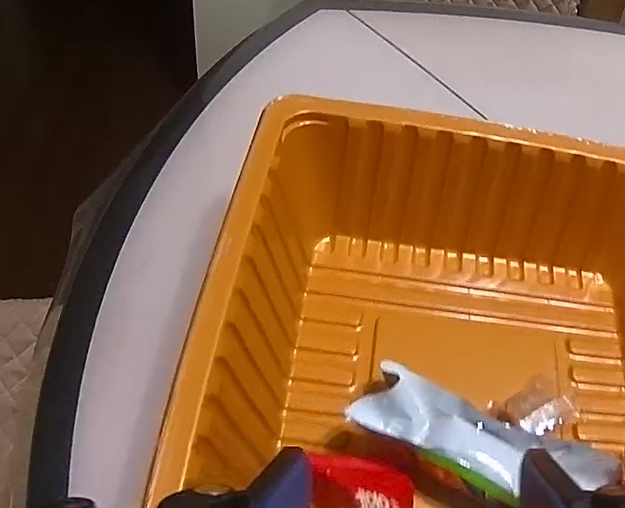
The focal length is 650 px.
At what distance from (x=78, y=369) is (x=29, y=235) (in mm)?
1155

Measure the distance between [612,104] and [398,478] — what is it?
33.3 cm

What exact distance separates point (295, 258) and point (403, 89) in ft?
0.600

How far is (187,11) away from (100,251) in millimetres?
1747

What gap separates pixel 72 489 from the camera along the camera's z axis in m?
0.247

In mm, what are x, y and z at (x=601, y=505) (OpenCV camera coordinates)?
(47, 42, 95)

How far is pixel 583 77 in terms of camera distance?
44.8 centimetres

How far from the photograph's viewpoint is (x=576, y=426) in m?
0.263

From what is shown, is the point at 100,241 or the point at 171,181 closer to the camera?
the point at 100,241

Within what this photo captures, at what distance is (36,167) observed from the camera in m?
1.448

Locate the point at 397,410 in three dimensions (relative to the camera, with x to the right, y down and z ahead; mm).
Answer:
(32, 59, 240)

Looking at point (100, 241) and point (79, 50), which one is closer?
point (100, 241)

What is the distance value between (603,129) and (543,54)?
0.301ft

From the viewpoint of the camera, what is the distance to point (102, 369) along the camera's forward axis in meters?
0.284

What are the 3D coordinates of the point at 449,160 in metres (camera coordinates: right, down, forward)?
(0.063, -0.044, 0.297)

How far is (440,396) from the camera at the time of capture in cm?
24.7

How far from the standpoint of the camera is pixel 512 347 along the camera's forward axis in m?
0.291

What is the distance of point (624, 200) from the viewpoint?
0.959 feet

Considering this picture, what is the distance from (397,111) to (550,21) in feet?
0.960

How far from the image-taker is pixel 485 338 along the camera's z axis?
0.294 m

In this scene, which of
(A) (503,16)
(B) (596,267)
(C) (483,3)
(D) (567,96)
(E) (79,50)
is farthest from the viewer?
(E) (79,50)

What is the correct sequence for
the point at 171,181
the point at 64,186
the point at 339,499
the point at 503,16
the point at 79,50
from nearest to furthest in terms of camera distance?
1. the point at 339,499
2. the point at 171,181
3. the point at 503,16
4. the point at 64,186
5. the point at 79,50

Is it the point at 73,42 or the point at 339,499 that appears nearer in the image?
the point at 339,499
